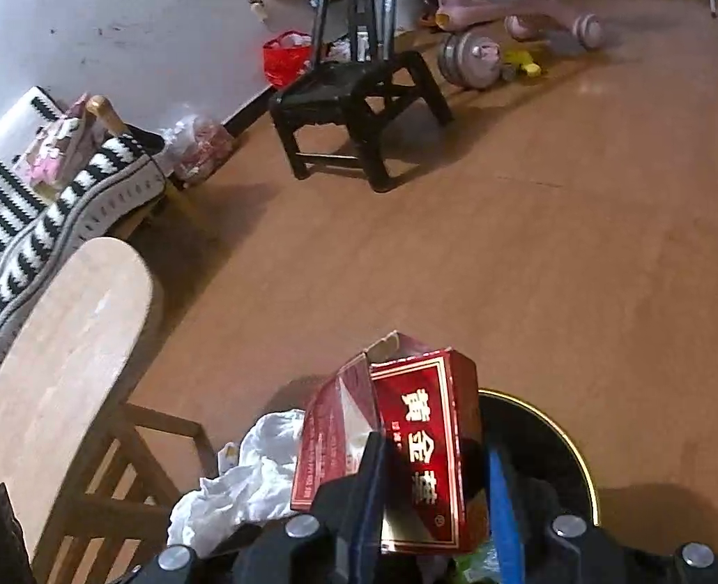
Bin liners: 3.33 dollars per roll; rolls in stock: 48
[request] Is the red cigarette carton seen at (427, 443) set back farther from the camera than the spot at (315, 304)?
[reply] no
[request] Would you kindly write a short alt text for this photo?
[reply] A gripper holds a red and gold box above a bin in a room with a brown floor.
[request] Which is nearer to us in this shot, the spot at (210, 502) or the spot at (284, 302)?
[reply] the spot at (210, 502)
[request] So how far away from us is the spot at (215, 163) in this picture?
[reply] 1862 mm
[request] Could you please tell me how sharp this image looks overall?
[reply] Slightly soft and grainy
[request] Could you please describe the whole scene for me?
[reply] A dark gripper is holding an open red box with gold Chinese characters above a dark, gold-rimmed bin, with crumpled white material beside it. A rounded wooden surface and a black-and-white patterned fabric are on the left. Farther back, a dark chair stands on the brown floor near a red bag and some pink and yellow items.
[request] Which is nearest the camera out of the spot at (295, 107) and the spot at (104, 551)?
[reply] the spot at (104, 551)
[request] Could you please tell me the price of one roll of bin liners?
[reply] One roll of bin liners costs 3.33 dollars.
